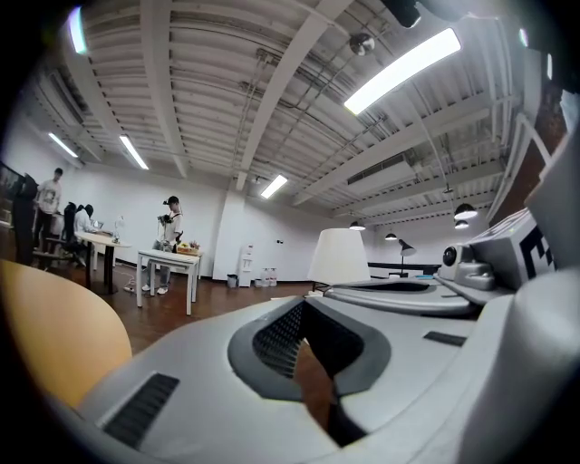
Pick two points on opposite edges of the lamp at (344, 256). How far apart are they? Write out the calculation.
True size ≈ 16.0 cm
Opposite edges: (314, 256), (365, 256)
Size in the image = 365 - 314 = 51 px
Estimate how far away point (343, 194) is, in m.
3.998
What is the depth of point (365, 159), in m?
2.116
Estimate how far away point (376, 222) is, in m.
5.121
